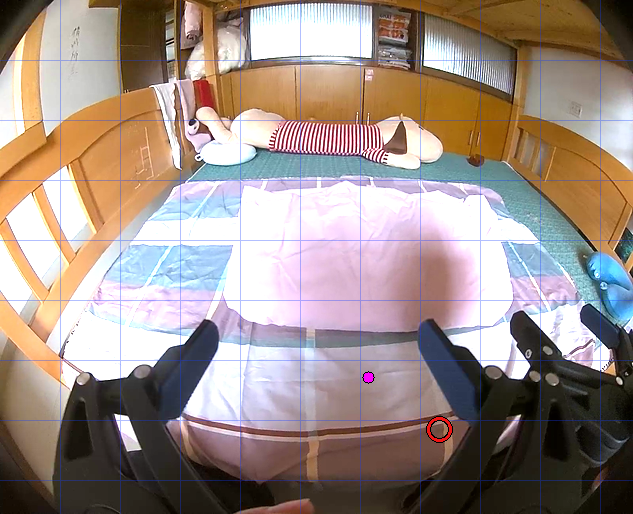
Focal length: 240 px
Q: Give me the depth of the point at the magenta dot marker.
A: 14.0 inches
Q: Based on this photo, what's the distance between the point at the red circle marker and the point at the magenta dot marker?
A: 6.1 inches
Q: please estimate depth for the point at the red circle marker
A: 10.6 inches
